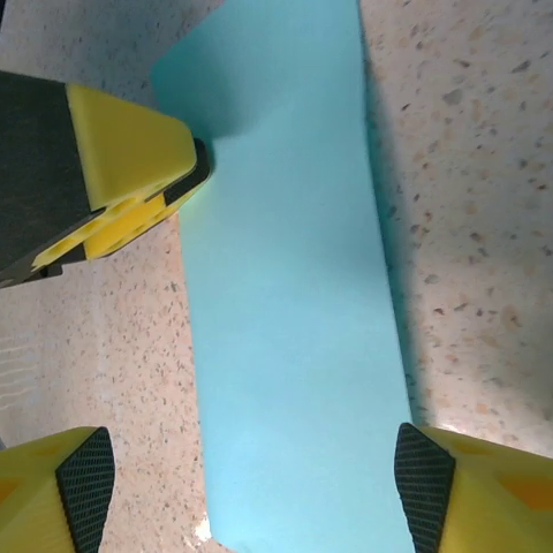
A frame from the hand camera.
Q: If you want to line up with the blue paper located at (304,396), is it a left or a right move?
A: Right
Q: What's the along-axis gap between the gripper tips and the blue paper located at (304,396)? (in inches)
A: Approx. 2.0 inches
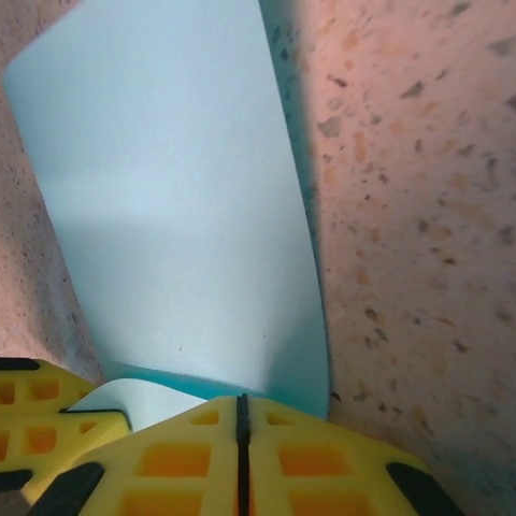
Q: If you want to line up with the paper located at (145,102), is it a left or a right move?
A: Left
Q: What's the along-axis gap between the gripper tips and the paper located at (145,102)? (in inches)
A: Approx. 1.5 inches
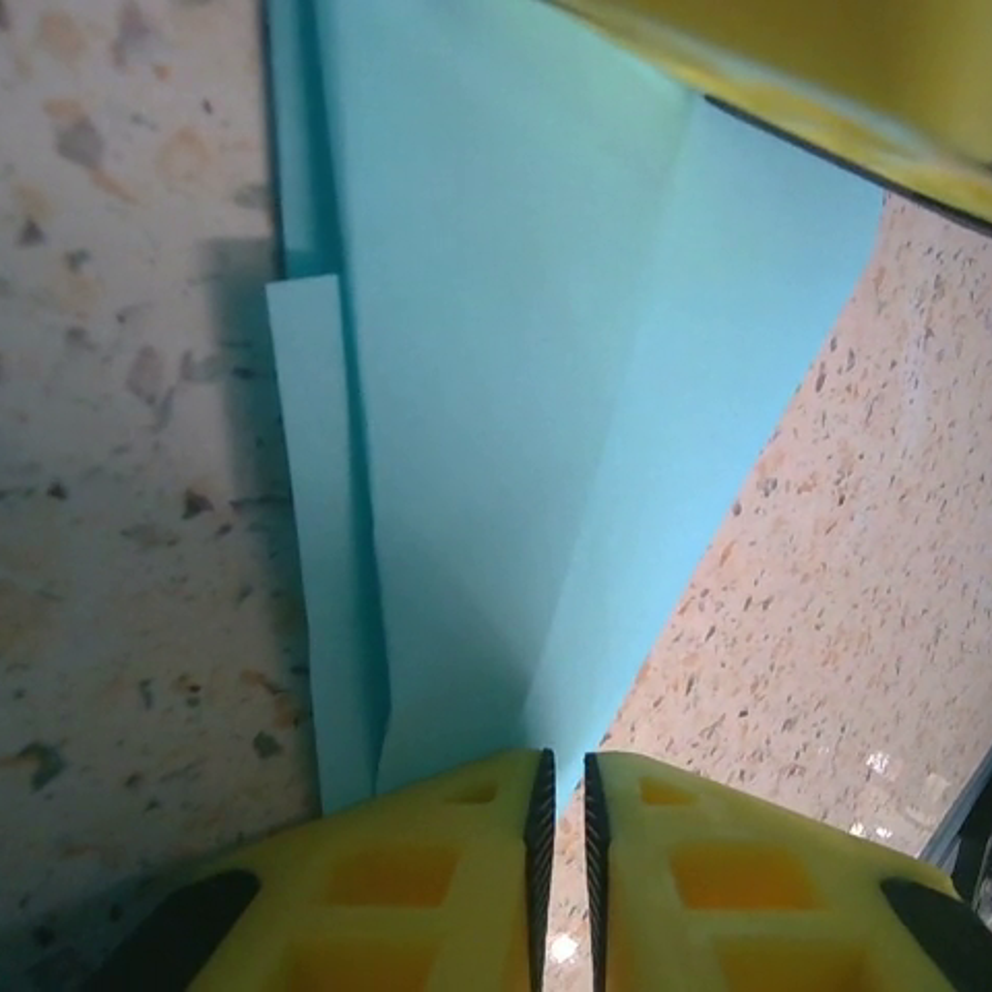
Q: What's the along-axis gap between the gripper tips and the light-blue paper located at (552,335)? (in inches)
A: Approx. 0.4 inches
